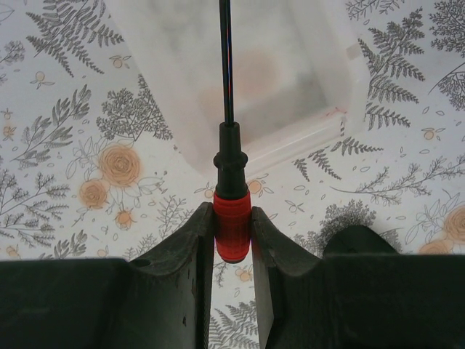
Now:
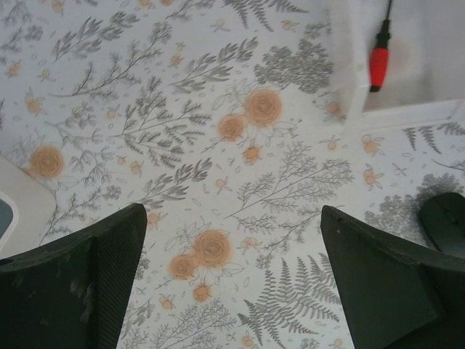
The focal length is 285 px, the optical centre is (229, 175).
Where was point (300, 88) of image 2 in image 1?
[155, 135]
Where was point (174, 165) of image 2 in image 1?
[49, 243]
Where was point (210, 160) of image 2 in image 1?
[83, 232]
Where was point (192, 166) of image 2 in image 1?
[67, 241]
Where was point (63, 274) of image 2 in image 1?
on the gripper
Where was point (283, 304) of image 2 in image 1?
out of view
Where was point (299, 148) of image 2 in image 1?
[174, 203]
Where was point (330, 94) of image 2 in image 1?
[191, 135]
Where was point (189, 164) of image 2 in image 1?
[65, 240]
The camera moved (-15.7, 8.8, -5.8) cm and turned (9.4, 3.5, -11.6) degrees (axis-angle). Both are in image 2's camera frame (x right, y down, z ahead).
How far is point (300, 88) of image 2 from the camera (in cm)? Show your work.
Match in image 1: (155, 135)
Lens distortion: small
Corrected for the turn = (155, 135) rotated by (-9.4, -3.5, 11.6) degrees = (142, 166)
Disparity in x = 142 - 300 = -158 px
Pixels from centre = 142 - 229 = -87 px
Depth = (focal length * move right - pixels from centre * move ahead) / disparity = (285 * (-15.7) - (-87) * (-5.8)) / (-158) = (-4474.5 - 504.6) / (-158) = -4979.1 / (-158) = 31.5 cm
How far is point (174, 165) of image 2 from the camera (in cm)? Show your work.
Match in image 1: (49, 243)
Lens distortion: small
Corrected for the turn = (49, 243) rotated by (-9.4, -3.5, 11.6) degrees = (-1, 255)
Disparity in x = -1 - 174 = -175 px
Pixels from centre = -1 - 229 = -230 px
Depth = (focal length * move right - pixels from centre * move ahead) / disparity = (285 * (-15.7) - (-230) * (-5.8)) / (-175) = (-4474.5 - 1334) / (-175) = -5808.5 / (-175) = 33.2 cm
